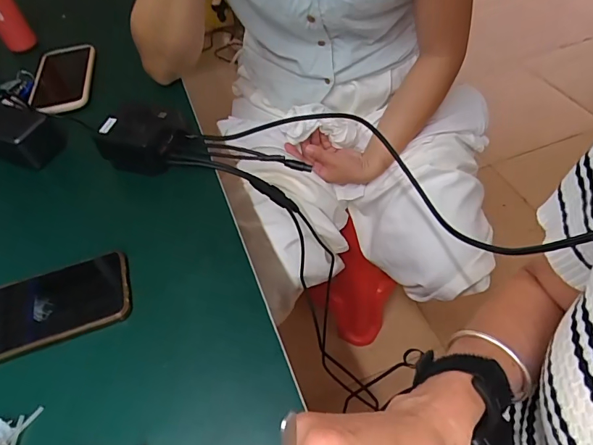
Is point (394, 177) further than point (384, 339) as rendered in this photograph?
No

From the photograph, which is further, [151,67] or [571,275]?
[151,67]

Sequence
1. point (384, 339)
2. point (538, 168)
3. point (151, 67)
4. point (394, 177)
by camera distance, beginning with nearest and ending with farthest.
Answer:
point (151, 67) < point (394, 177) < point (384, 339) < point (538, 168)

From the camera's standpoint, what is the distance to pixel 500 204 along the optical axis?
4.465 feet

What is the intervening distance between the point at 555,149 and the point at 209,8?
4.969ft

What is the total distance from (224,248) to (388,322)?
755 millimetres

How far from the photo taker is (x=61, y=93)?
2.412 ft

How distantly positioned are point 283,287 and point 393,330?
531 mm

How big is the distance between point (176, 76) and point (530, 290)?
507mm

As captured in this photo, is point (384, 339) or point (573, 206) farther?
point (384, 339)

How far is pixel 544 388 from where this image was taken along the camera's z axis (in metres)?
0.267

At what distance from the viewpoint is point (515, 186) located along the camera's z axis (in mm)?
1424

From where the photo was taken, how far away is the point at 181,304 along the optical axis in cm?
39.0

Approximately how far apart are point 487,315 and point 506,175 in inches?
49.50

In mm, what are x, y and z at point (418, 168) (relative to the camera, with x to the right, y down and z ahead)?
(192, -85, 657)

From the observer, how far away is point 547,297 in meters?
0.334

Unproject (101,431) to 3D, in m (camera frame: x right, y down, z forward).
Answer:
(-0.152, 0.162, 0.325)

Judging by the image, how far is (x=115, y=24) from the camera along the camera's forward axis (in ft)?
2.508

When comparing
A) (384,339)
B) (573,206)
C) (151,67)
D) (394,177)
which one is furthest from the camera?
(384,339)

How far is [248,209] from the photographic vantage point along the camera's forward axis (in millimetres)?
648

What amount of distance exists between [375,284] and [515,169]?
80.5cm

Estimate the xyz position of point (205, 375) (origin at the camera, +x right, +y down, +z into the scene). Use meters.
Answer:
(-0.075, 0.127, 0.347)

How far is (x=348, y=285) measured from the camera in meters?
0.964
